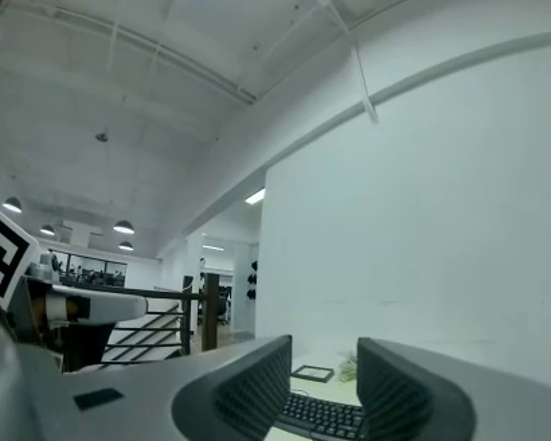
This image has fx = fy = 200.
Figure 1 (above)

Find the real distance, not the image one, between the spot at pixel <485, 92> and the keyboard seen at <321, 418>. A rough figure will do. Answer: Somewhere around 4 ft.
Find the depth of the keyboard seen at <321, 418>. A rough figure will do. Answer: It's roughly 1 ft from the lens.
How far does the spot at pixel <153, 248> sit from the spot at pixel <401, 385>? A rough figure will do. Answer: Around 27 ft.
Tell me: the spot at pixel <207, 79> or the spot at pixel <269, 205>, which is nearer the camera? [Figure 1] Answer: It looks like the spot at pixel <269, 205> is nearer.
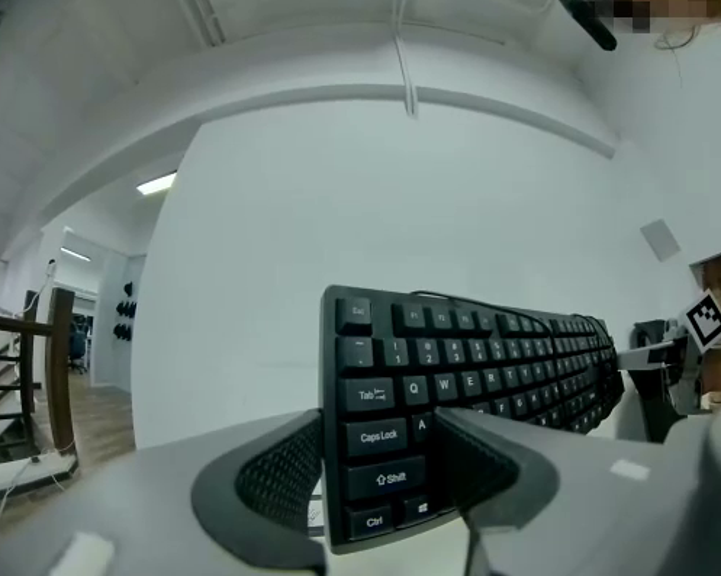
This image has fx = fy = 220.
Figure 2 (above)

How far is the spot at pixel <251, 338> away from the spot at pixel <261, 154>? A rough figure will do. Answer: ~2 ft
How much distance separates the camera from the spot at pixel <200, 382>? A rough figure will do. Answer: It's roughly 2 ft from the lens.
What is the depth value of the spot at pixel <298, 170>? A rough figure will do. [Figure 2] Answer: It's roughly 2 ft from the lens.
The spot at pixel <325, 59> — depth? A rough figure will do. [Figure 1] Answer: That's 5 ft.
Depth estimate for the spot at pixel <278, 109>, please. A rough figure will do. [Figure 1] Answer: Approximately 6 ft.
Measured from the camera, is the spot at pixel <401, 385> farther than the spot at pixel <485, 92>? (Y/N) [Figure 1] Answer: N
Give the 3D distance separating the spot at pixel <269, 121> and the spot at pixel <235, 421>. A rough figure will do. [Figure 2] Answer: Looks like 4 ft.
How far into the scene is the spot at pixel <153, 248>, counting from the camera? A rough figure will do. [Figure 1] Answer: Approximately 23 ft.
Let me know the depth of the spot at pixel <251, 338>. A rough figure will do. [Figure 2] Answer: I'd estimate 2 ft.
